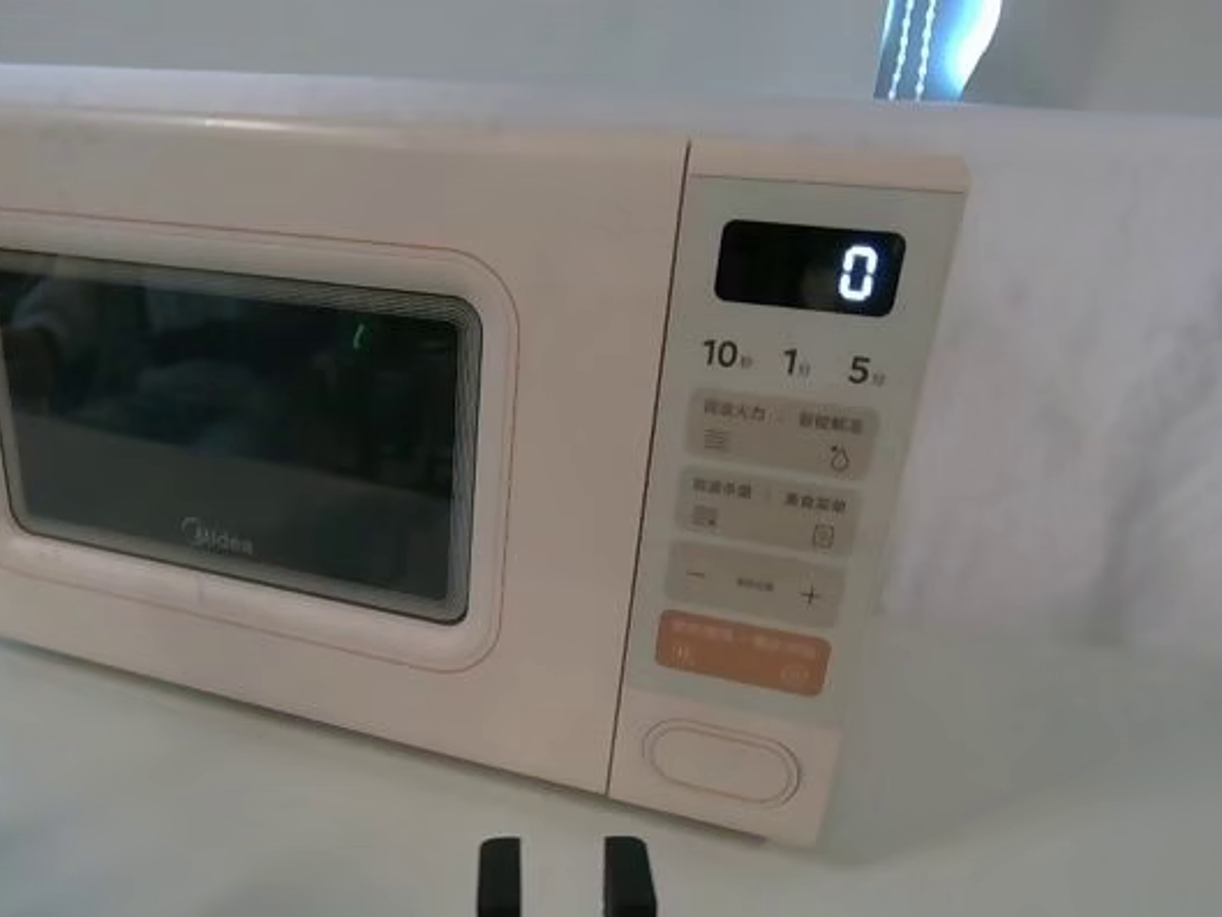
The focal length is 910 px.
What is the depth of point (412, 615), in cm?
36.5
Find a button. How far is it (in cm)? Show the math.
Position in the image: (742, 768)
Edge pixels: (648, 746), (797, 779)
Span in pixels = √((797 − 648)² + (779 − 746)²) = 153 px
Physical span ≈ 5.5 cm
Depth = focal length × physical span / span in pixels = 910 × 5.5 / 153 = 32.7 cm
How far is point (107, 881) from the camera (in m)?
0.31
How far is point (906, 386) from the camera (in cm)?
27.3
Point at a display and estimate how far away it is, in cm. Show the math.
Position in the image: (839, 271)
Edge pixels: (720, 261), (897, 275)
Span in pixels = √((897 − 720)² + (275 − 261)²) = 178 px
Physical span ≈ 5.1 cm
Depth = focal length × physical span / span in pixels = 910 × 5.1 / 178 = 26.1 cm
